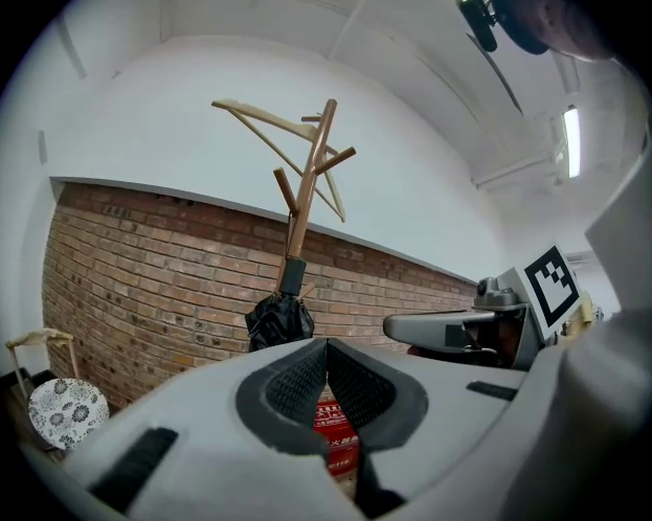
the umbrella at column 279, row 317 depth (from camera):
7.6 inches.
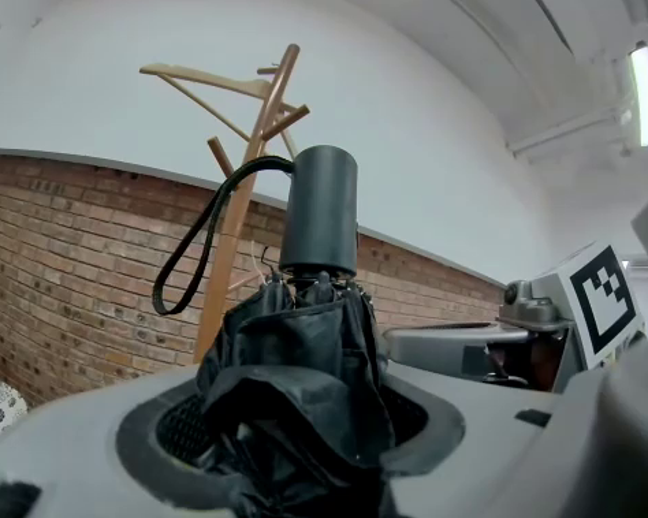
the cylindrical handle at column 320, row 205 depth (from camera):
3.7 inches.
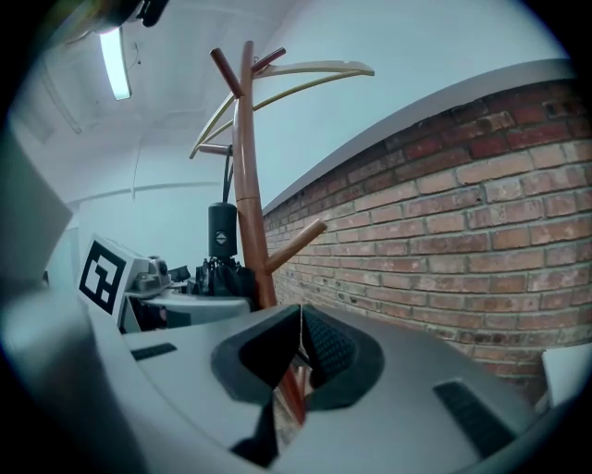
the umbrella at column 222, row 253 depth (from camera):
5.5 inches.
